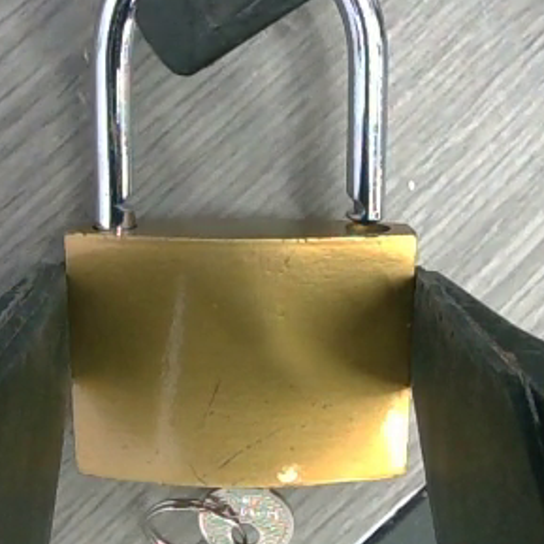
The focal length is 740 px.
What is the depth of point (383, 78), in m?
0.149
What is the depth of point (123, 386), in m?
0.140
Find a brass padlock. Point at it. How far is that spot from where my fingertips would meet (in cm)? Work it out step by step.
Where the fingertips would meet: at (244, 290), depth ≈ 14.9 cm
Brass padlock: at (241, 347), depth ≈ 13.8 cm
Forward = object depth - fingertip depth = 13.8 - 14.9 = -1.1 cm
Right of the fingertips ≈ 0.0 cm
Down from the fingertips ≈ 0.9 cm
Total distance = √(forward² + right² + down²) = √((-1.1)² + 0.0² + 0.9²) = 1.4 cm
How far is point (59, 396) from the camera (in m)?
0.127
